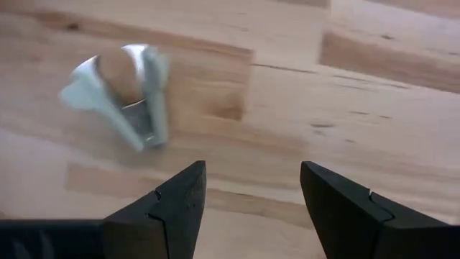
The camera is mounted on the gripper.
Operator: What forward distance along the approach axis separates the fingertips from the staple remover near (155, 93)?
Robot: It's 0.043 metres.
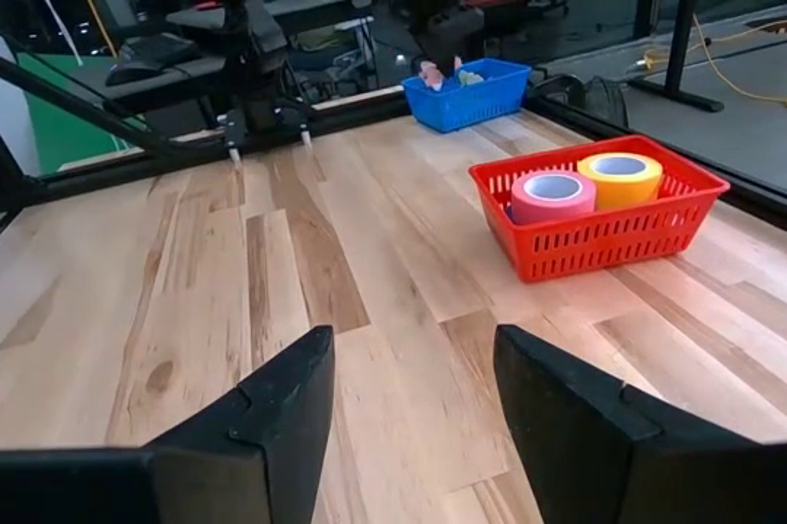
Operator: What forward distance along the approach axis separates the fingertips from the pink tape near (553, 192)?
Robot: It's 0.258 metres.
